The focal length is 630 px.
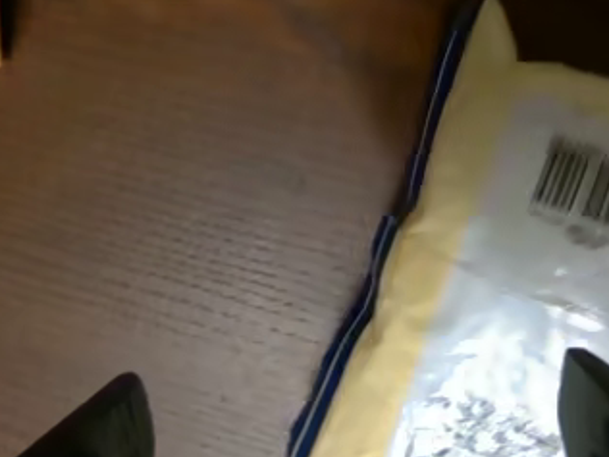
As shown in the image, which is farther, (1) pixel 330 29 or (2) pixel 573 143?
(1) pixel 330 29

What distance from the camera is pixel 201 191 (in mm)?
187

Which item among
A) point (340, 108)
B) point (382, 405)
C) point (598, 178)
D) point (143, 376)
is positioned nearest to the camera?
point (598, 178)

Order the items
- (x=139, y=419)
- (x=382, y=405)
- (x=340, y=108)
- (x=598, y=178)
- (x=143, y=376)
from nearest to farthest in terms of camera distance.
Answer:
(x=139, y=419) → (x=598, y=178) → (x=382, y=405) → (x=340, y=108) → (x=143, y=376)

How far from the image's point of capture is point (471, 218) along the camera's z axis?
13.9 cm

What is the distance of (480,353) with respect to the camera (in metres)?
0.14

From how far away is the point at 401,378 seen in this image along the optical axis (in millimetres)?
151

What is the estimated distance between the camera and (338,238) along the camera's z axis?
18.3 centimetres

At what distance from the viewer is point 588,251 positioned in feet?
0.44

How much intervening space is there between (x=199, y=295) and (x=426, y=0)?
109 millimetres

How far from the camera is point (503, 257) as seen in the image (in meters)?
0.14

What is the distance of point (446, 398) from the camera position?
150 millimetres

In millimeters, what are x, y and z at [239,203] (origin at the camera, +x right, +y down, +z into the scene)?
(-19, -8, 186)

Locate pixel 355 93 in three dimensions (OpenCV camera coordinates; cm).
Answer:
(1.5, -3.8, 17.3)

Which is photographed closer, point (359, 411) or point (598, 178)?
point (598, 178)

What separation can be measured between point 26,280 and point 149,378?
0.165 feet

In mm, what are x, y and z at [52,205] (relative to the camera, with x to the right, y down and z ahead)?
(-77, -7, 197)

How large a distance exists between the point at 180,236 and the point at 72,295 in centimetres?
4.2

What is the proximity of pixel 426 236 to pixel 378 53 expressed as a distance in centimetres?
5.7

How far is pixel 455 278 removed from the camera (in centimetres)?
14.0

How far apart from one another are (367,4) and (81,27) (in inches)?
3.29

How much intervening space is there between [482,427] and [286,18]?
0.388ft

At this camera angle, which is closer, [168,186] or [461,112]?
[461,112]
